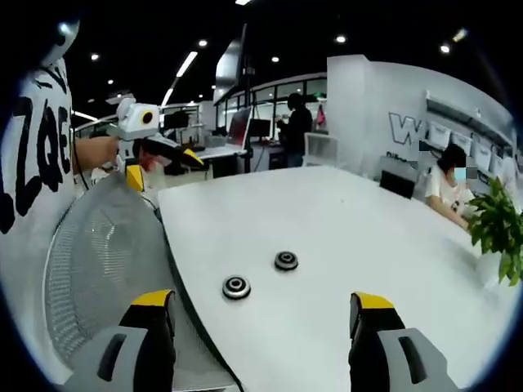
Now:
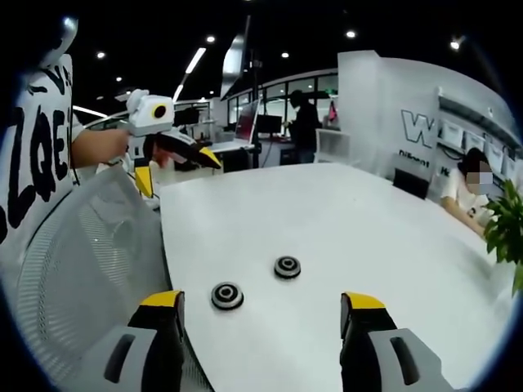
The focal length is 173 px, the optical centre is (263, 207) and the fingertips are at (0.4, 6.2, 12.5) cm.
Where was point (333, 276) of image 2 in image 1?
[329, 270]
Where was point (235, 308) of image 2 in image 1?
[244, 298]
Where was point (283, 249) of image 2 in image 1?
[281, 245]
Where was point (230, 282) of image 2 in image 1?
[238, 275]
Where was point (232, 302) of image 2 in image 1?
[241, 292]
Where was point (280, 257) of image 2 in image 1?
[280, 252]
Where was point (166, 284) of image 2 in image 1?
[171, 278]
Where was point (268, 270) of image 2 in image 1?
[269, 264]
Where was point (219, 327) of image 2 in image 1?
[231, 315]
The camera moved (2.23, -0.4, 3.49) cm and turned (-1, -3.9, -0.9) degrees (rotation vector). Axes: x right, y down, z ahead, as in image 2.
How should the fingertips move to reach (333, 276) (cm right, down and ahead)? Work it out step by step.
Same point in image 1: (329, 270)
Lens distortion: too large to triangulate
Depth ≈ 25.3 cm
Right of the camera ≈ 11.5 cm
Down from the camera ≈ 11.3 cm
From the fingertips = (right, down, depth) - fingertips = (11.5, 11.3, 25.3) - (0.4, 6.2, 12.5) = (11.1, 5.1, 12.8) cm
Between the fingers? no
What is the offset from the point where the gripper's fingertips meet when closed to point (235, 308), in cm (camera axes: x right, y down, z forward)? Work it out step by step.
Same point in image 1: (244, 298)
Lens distortion: large, but it has little effect on this depth
Corrected for the turn = (244, 298) rotated by (1, 3.9, 0.9) degrees = (255, 293)
Parallax in x = 255 - 235 = 20 px
Pixels from centre = 255 - 263 = -8 px
Depth = (focal length * move right - pixels from centre * move ahead) / parallax = (173 * 2.23 - (-8) * 3.49) / 20 = (385.79 - (-27.92)) / 20 = 413.71 / 20 = 20.7 cm
Right of the camera ≈ -3.8 cm
Down from the camera ≈ 13.8 cm
From the fingertips = (right, down, depth) - fingertips = (-3.8, 13.8, 20.7) - (0.4, 6.2, 12.5) = (-4.2, 7.6, 8.2) cm
Between the fingers? no
